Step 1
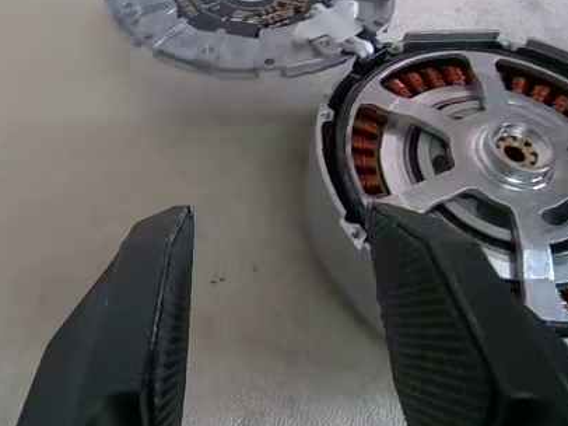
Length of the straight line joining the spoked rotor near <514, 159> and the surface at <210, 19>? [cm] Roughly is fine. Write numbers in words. Nine centimetres.
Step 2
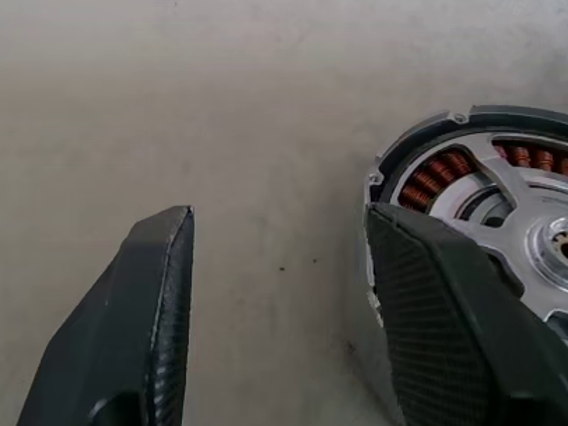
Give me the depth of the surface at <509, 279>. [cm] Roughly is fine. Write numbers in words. Twelve centimetres.
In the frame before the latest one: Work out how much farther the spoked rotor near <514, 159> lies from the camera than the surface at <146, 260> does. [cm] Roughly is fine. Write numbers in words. Six centimetres.
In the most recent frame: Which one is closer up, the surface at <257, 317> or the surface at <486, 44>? The surface at <257, 317>.
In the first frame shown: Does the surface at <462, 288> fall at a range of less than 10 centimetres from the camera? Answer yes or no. Yes.
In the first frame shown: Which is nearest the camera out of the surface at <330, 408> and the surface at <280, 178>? The surface at <330, 408>.
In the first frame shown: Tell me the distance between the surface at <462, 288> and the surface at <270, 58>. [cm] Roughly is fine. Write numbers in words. Nine centimetres.
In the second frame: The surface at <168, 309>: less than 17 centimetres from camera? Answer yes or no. Yes.
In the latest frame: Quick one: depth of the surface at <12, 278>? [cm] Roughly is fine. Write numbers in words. Thirteen centimetres.
